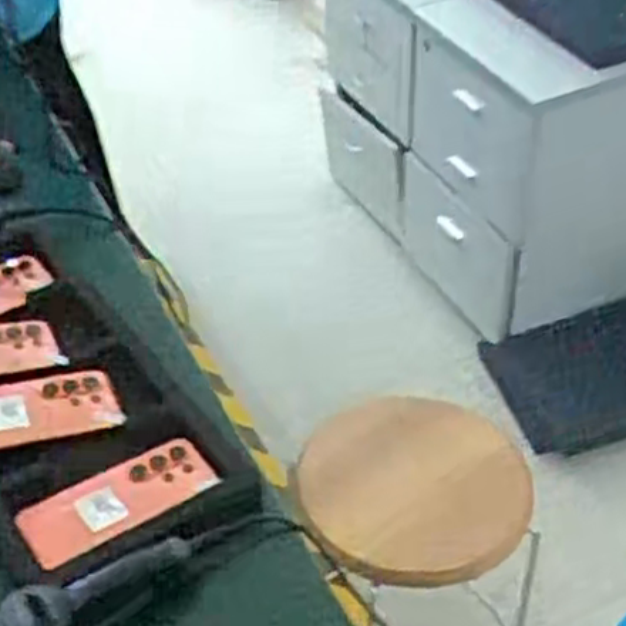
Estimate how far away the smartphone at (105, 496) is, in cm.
91.0
